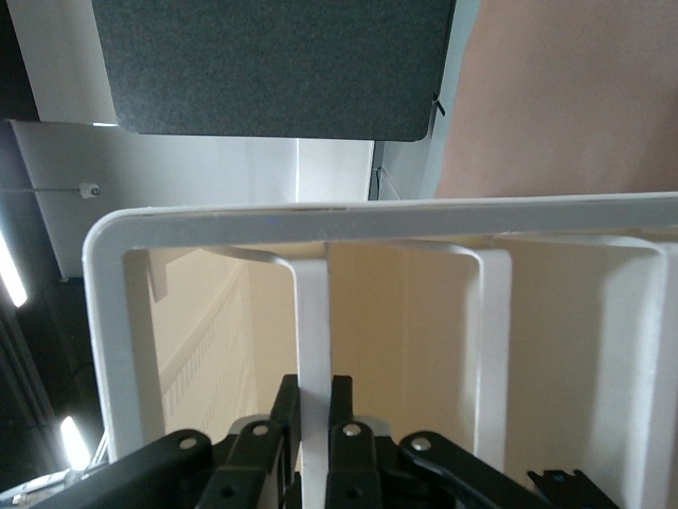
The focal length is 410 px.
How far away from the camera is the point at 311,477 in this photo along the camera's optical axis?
0.482ft

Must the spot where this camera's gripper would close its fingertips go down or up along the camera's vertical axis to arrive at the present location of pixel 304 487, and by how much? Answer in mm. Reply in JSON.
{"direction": "down", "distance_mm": 20}

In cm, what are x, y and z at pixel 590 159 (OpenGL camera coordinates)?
(19.1, 7.7, -31.4)

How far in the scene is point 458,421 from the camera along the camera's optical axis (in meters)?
0.185

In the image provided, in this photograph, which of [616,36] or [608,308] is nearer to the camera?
[608,308]

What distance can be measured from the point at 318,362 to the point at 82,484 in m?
0.073

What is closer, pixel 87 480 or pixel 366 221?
pixel 87 480

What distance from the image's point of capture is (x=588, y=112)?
12.46 inches

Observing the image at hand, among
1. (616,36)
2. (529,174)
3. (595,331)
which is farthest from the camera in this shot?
(529,174)

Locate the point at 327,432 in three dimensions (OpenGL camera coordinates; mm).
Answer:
(-5, -57, -136)

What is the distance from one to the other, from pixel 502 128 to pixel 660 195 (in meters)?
0.319

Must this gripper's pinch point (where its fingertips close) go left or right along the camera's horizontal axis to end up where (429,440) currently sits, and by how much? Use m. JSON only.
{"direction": "right", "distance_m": 0.034}

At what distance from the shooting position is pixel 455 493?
95 millimetres

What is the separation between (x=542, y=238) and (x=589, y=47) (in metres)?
0.246

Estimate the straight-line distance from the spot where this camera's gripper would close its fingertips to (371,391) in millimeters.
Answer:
115

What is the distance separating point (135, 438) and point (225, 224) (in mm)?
79

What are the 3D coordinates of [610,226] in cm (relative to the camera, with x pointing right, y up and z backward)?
(9.8, 1.2, -14.8)

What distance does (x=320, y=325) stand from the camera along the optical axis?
14.2cm

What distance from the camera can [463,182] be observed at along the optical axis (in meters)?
0.538

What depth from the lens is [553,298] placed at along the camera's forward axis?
20.2 centimetres

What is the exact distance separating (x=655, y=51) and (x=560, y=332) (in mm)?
199

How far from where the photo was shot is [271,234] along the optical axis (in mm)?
136

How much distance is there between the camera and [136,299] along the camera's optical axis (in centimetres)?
13.7

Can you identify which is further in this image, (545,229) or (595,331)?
(595,331)

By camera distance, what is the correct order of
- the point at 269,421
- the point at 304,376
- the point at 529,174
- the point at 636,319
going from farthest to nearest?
the point at 529,174 → the point at 636,319 → the point at 304,376 → the point at 269,421

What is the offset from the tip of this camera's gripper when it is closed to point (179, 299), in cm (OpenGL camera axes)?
(-6.3, 4.4, -1.9)

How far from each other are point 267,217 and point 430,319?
0.405 ft
